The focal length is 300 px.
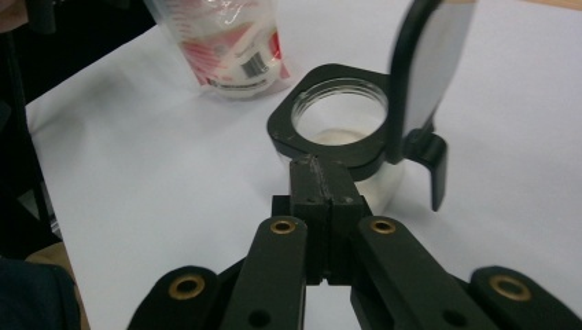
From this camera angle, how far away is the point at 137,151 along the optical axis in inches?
13.01

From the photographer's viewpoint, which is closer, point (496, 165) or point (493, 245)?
point (493, 245)

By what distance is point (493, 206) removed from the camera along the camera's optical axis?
20.3 cm

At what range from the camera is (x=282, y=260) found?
0.203 ft

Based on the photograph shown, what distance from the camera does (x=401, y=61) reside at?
0.321ft

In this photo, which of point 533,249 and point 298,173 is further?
point 533,249

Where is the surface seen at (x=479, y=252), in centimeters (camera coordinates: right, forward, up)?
(12.1, 18.9, -5.6)

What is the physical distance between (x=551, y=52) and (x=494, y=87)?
6.3cm

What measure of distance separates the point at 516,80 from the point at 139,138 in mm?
383

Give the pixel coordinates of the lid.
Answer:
[430,68]

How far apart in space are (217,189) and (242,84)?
0.109 meters

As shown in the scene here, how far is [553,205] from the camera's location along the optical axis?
193 millimetres

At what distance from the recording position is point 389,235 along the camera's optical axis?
6.9cm

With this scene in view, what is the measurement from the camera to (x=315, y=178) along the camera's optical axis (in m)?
0.100

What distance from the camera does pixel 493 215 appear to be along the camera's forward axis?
200 mm

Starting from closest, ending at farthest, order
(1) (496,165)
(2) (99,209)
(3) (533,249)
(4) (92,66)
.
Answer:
(3) (533,249) < (1) (496,165) < (2) (99,209) < (4) (92,66)

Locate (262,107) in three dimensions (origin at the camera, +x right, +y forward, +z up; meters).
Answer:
(-0.029, 0.319, 0.060)

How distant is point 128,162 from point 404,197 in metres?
0.282
